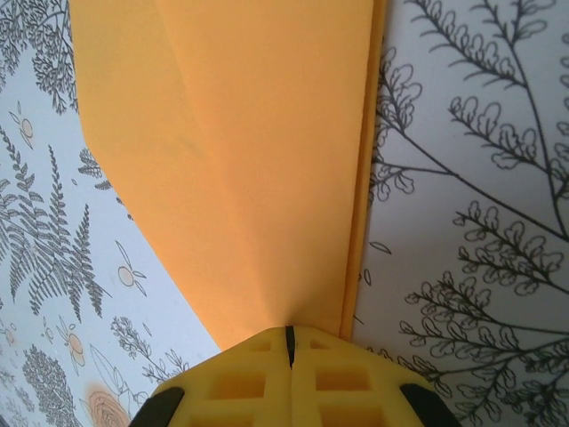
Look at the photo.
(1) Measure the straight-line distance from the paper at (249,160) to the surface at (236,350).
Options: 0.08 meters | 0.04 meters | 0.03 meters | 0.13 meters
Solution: 0.04 meters
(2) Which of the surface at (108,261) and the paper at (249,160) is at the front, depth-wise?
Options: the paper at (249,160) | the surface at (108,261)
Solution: the paper at (249,160)
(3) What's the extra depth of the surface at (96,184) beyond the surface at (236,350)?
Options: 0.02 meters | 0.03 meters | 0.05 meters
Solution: 0.05 meters
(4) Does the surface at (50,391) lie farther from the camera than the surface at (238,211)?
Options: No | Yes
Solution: Yes
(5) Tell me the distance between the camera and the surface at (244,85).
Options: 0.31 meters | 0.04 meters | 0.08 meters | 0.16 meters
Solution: 0.08 meters
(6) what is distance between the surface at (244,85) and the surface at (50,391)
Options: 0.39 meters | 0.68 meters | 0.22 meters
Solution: 0.22 meters
